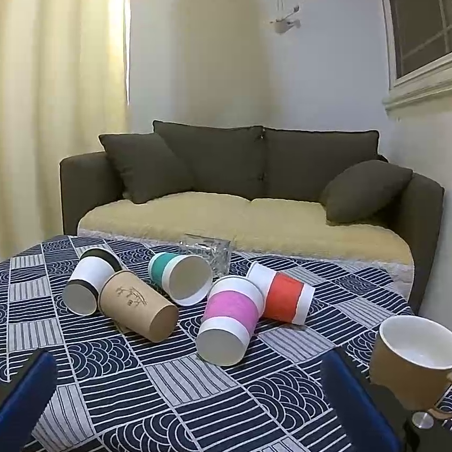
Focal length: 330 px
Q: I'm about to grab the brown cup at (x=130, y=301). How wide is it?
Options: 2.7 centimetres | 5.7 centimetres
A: 5.7 centimetres
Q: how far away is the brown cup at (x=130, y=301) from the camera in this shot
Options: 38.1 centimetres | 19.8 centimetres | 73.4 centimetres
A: 38.1 centimetres
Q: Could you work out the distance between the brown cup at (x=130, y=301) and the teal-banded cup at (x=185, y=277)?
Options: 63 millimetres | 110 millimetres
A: 110 millimetres
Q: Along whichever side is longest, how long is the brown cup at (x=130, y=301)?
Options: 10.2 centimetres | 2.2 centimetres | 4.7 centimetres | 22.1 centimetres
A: 10.2 centimetres
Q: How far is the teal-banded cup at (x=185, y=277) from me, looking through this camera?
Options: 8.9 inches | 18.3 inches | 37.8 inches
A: 18.3 inches
